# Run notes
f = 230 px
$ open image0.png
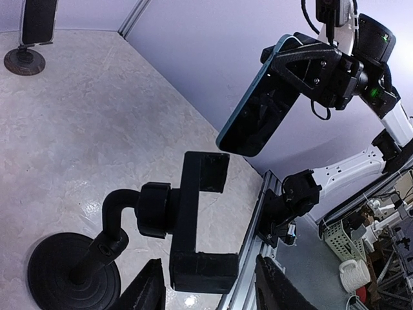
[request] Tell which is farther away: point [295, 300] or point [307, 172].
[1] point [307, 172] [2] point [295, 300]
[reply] [1] point [307, 172]
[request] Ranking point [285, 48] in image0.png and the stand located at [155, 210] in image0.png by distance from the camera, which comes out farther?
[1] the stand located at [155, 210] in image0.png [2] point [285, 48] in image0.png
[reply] [2] point [285, 48] in image0.png
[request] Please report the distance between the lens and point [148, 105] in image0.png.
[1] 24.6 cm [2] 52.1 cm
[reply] [2] 52.1 cm
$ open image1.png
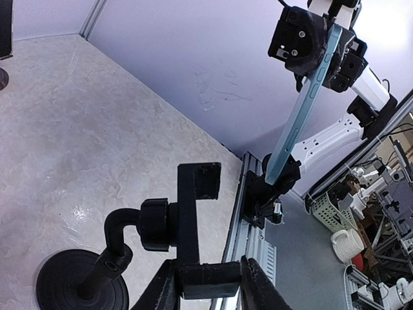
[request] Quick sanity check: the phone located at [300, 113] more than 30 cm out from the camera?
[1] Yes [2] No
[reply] [2] No
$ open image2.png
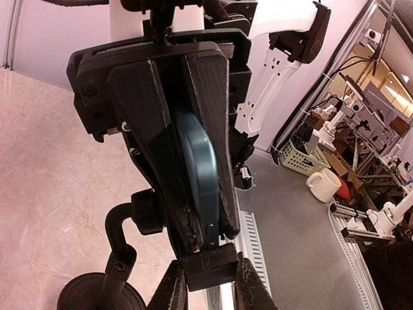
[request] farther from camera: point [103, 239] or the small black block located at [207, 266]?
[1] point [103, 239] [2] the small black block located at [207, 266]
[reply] [1] point [103, 239]
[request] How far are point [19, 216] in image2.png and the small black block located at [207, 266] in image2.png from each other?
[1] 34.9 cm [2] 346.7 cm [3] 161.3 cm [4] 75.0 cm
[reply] [1] 34.9 cm
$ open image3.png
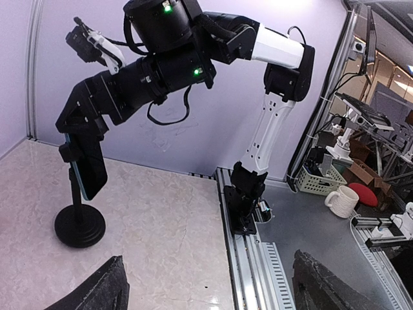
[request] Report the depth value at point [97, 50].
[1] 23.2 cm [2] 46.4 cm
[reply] [1] 23.2 cm
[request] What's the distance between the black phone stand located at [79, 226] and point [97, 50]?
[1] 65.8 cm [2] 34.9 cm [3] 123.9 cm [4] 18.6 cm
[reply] [2] 34.9 cm
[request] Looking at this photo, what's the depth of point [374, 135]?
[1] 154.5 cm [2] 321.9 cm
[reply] [2] 321.9 cm
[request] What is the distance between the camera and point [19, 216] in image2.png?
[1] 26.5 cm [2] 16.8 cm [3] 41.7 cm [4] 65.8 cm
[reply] [1] 26.5 cm
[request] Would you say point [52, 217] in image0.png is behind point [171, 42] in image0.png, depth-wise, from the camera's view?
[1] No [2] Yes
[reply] [1] No
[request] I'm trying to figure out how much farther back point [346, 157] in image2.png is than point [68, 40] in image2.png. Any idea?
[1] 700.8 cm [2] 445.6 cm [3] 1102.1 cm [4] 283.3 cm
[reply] [4] 283.3 cm
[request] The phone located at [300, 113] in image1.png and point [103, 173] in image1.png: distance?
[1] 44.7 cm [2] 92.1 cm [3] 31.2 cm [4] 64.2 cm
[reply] [3] 31.2 cm
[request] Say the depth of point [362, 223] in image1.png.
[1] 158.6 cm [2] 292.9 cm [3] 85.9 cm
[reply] [2] 292.9 cm
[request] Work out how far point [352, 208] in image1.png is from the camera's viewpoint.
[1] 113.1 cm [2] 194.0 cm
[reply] [1] 113.1 cm
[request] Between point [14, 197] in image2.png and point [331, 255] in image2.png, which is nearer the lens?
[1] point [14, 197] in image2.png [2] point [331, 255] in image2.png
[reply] [1] point [14, 197] in image2.png
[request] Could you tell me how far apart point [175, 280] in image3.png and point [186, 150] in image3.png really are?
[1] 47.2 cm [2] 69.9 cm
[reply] [1] 47.2 cm
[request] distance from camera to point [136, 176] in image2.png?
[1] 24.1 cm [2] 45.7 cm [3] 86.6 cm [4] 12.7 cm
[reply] [2] 45.7 cm
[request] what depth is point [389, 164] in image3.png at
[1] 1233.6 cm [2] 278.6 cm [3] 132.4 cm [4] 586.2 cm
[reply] [2] 278.6 cm
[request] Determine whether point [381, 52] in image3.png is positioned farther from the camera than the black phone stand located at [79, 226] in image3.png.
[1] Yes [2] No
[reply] [1] Yes
